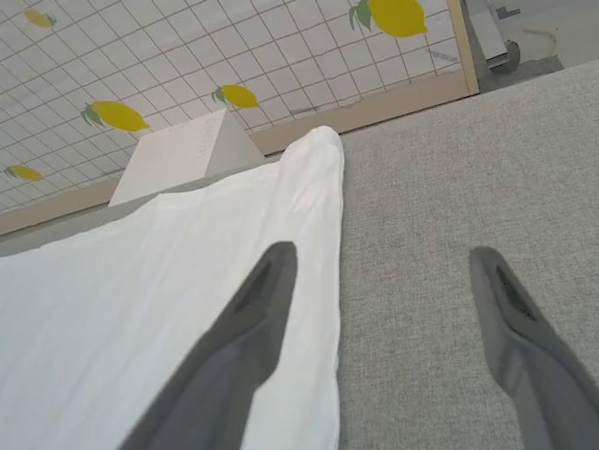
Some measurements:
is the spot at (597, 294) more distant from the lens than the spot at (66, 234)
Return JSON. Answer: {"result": false}
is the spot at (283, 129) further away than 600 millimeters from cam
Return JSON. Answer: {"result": true}
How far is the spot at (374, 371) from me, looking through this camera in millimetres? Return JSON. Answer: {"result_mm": 184}
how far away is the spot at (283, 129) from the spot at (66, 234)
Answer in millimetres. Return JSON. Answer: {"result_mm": 559}
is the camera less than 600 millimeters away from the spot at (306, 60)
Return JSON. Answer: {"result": false}
